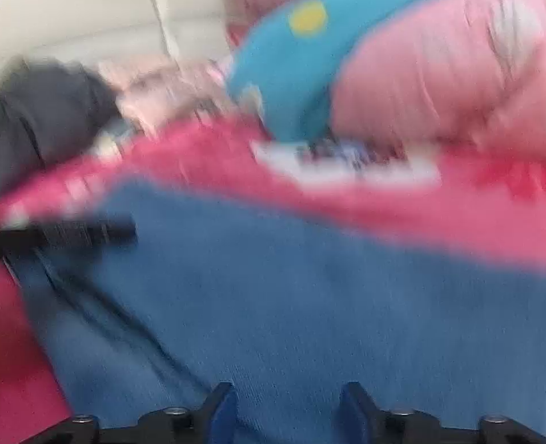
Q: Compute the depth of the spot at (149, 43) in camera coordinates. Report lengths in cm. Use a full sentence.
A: Seen from the camera, the spot at (149, 43) lies at a depth of 98.8 cm.
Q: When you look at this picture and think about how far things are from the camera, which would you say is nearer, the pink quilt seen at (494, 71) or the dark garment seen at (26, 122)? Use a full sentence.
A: Looking at the pink quilt seen at (494, 71) and the dark garment seen at (26, 122), the camera sits closer to the pink quilt.
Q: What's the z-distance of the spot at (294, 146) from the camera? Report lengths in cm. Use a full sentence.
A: Looking through the camera, the spot at (294, 146) is about 56.1 cm away.
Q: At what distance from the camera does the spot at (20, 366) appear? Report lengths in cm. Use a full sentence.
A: Looking through the camera, the spot at (20, 366) is about 19.9 cm away.
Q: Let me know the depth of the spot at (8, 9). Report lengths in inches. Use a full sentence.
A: The spot at (8, 9) lies at roughly 27.9 in from the camera.
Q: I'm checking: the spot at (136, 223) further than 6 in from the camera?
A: yes
